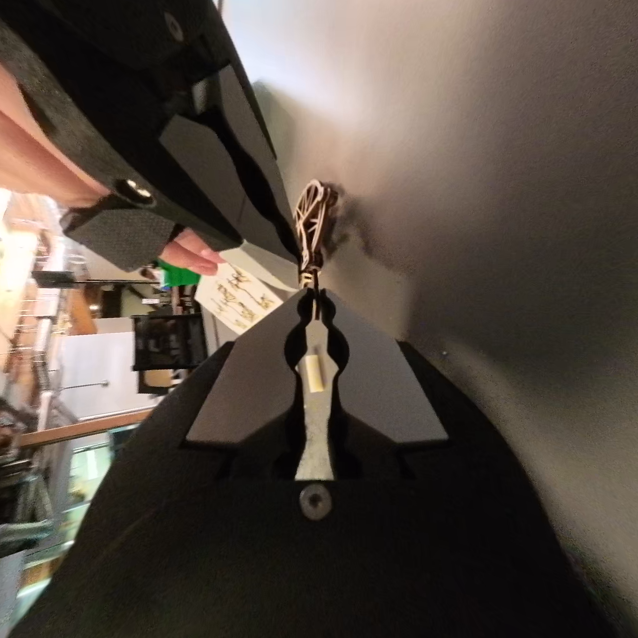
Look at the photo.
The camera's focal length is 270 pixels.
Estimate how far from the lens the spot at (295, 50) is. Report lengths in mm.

Depth: 209 mm.

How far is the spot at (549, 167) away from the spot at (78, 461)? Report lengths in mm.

Just about 7092 mm.

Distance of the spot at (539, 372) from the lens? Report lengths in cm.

It's about 8.3 cm away.

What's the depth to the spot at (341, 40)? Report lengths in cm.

15.9 cm from the camera.

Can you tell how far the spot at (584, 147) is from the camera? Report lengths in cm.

7.2 cm or so.

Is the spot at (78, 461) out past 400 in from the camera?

No

